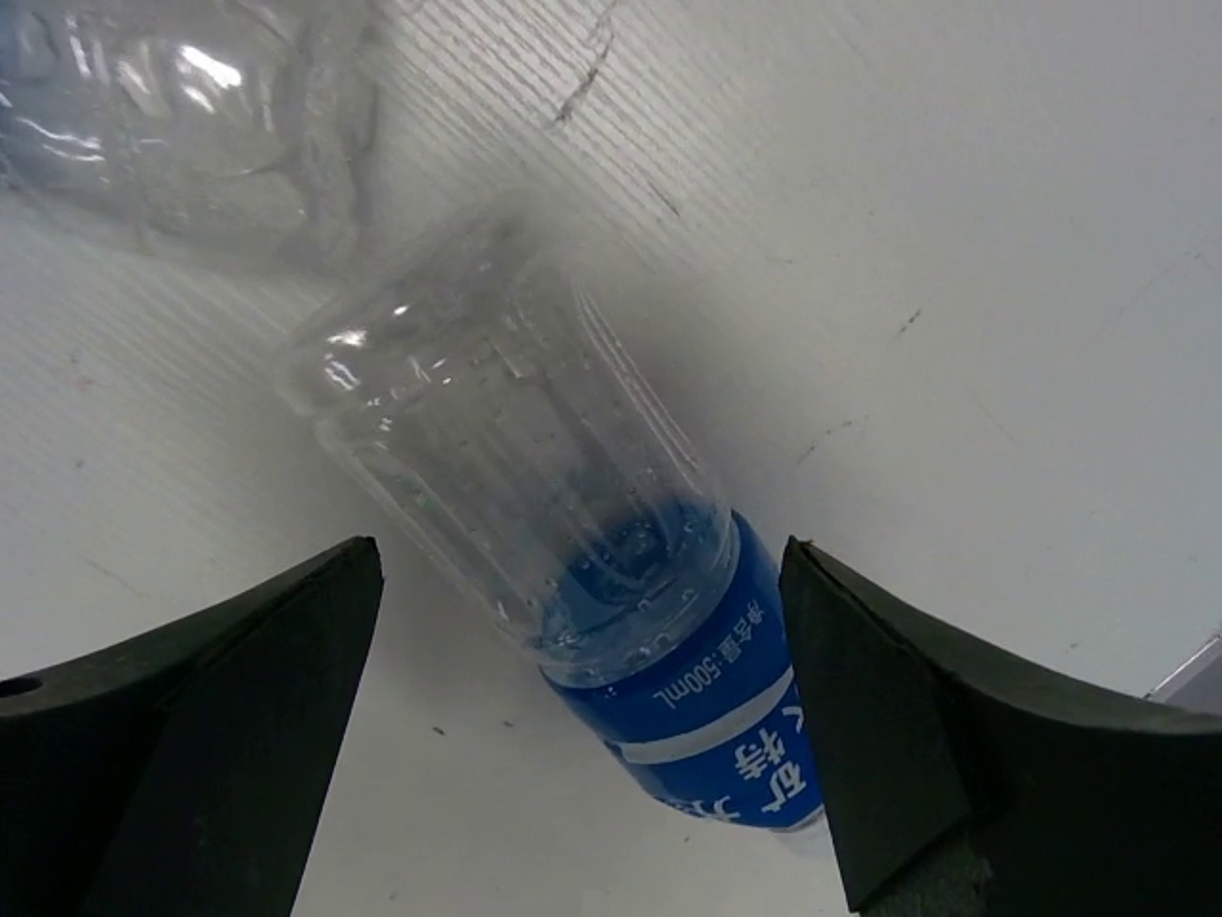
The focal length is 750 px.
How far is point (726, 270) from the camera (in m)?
0.19
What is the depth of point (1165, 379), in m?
0.22
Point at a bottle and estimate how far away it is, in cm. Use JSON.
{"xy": [472, 386], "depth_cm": 19.7}
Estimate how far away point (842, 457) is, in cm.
21.7
